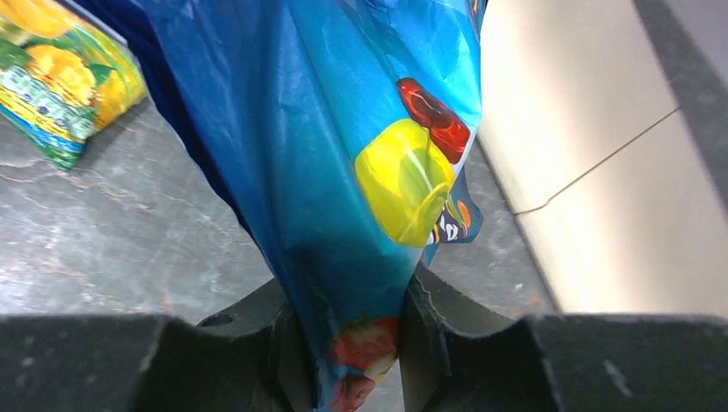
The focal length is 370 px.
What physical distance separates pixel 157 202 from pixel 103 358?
209 millimetres

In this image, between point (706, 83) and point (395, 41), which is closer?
point (395, 41)

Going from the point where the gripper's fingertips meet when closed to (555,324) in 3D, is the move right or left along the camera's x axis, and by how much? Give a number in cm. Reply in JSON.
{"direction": "right", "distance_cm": 1.9}

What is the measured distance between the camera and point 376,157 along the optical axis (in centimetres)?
8.9

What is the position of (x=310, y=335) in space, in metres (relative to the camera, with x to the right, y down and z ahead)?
(-0.012, 0.030, 0.087)

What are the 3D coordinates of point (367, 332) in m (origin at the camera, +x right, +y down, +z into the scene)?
(0.001, 0.033, 0.097)

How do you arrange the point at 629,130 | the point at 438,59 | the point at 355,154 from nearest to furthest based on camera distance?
the point at 355,154
the point at 438,59
the point at 629,130

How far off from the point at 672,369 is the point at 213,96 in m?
0.078

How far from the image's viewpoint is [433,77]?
0.108 m

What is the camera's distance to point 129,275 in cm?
20.6

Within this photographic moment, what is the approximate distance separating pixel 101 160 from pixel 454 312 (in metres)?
0.217

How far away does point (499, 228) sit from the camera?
311mm

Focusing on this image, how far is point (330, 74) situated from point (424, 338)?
0.196ft

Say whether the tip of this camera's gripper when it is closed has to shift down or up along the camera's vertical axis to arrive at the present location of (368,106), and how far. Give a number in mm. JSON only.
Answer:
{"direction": "up", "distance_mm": 41}

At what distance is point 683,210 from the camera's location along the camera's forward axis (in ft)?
1.223

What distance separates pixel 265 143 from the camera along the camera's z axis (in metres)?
0.078

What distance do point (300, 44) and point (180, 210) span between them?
17.5 centimetres

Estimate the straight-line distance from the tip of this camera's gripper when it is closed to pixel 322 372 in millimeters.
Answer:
59

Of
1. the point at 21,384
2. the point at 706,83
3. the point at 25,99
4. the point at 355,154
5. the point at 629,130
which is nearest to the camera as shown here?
the point at 21,384

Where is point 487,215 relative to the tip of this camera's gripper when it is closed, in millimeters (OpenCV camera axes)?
(105, -10, 158)

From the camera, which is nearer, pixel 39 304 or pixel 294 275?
pixel 294 275

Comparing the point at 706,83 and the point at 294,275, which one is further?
the point at 706,83

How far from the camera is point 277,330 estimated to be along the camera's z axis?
0.067 m

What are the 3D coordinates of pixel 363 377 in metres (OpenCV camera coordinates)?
(0.000, 0.048, 0.104)

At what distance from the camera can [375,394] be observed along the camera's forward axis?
252mm

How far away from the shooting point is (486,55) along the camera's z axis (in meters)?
0.297

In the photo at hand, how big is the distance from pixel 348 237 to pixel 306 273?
0.044ft
